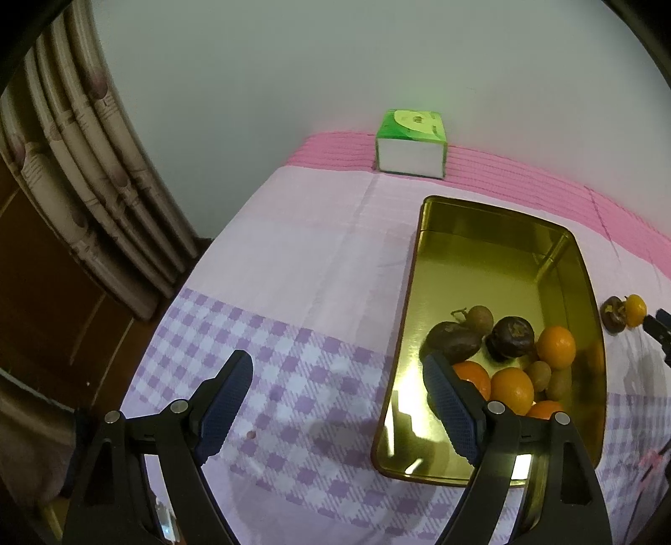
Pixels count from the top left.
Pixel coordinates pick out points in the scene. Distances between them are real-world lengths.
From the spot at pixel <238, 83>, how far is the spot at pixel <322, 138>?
23.3 centimetres
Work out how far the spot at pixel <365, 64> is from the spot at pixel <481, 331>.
42.8 centimetres
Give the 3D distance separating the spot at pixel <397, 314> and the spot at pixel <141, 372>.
26.9 centimetres
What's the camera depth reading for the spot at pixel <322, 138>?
43.8 centimetres
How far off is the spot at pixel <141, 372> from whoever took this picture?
20.5 centimetres
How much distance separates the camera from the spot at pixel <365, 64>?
31.0 centimetres
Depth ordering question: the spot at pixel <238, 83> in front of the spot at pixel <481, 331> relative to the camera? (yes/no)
No
